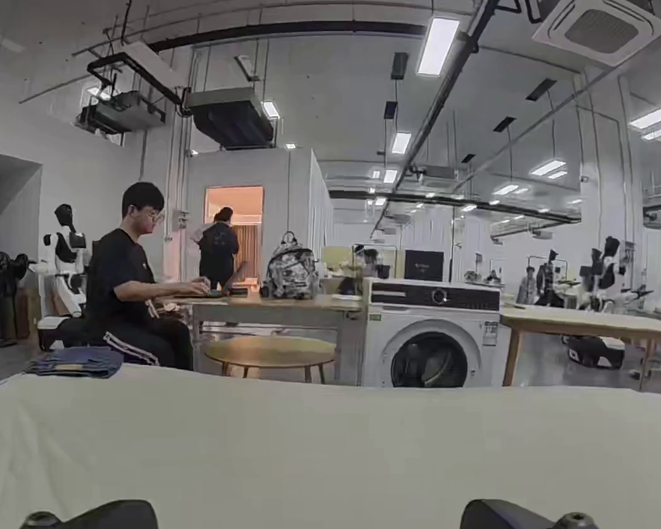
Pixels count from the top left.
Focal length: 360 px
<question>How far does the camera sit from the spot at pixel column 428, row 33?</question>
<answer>3.35 m</answer>
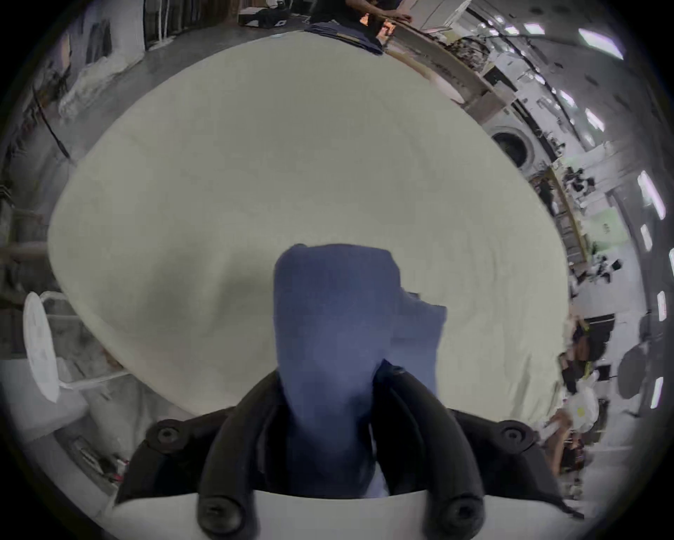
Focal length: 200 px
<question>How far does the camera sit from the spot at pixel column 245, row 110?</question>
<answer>0.22 m</answer>
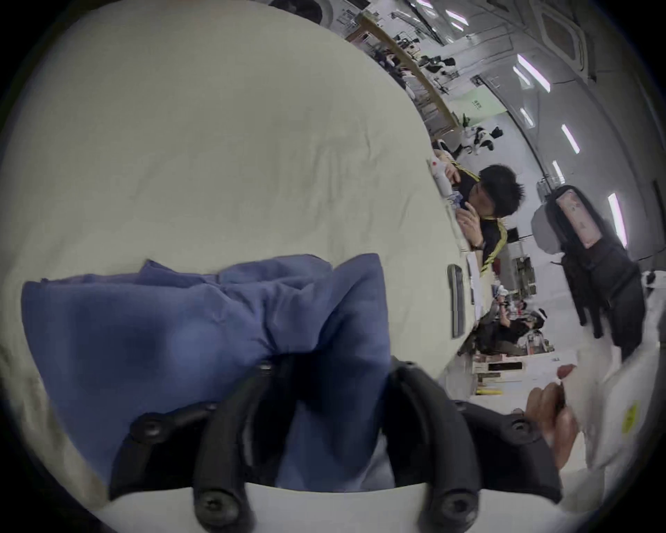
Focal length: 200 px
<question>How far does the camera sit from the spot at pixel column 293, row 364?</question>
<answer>0.10 m</answer>
